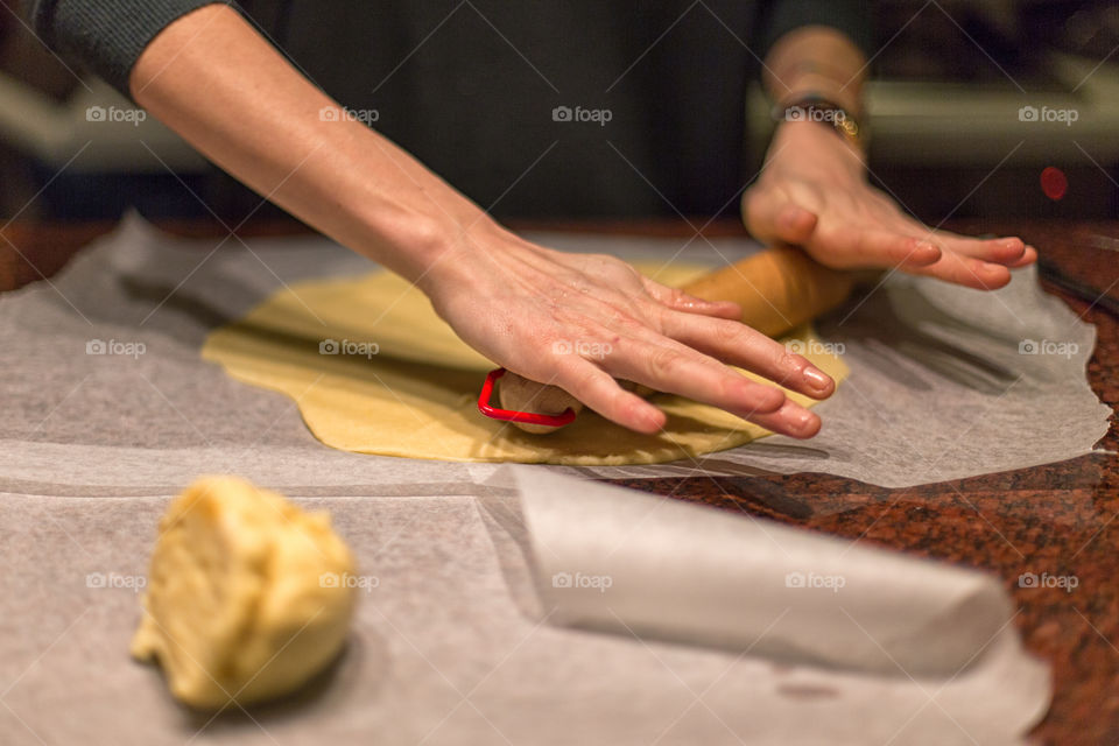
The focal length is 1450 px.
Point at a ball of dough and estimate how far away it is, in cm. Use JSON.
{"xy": [244, 596], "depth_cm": 46.9}
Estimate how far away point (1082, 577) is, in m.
0.538
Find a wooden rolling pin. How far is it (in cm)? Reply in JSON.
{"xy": [743, 282], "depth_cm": 72.8}
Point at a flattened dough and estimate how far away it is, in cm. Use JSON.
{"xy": [440, 381], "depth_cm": 71.2}
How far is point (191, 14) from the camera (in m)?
0.682
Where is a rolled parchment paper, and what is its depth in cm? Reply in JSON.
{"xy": [747, 582], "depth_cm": 51.2}
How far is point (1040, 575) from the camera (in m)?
0.538
